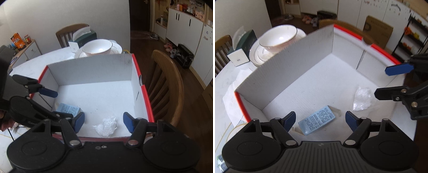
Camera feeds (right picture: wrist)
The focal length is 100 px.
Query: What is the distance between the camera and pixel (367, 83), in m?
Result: around 0.266m
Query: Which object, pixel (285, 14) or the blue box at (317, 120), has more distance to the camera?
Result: pixel (285, 14)
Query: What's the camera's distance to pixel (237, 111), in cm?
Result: around 21.4cm
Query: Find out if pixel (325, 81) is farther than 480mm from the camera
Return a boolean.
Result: false
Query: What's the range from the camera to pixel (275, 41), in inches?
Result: around 10.6in
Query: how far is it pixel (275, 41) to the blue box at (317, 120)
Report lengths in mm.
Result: around 260mm
